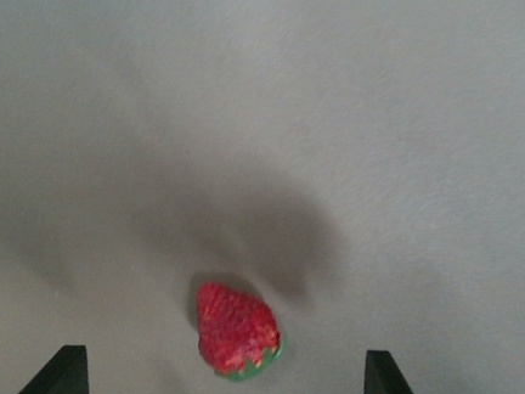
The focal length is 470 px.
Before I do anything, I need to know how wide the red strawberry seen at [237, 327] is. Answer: 2.9 centimetres
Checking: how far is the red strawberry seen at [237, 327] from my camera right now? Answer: 17.3 centimetres
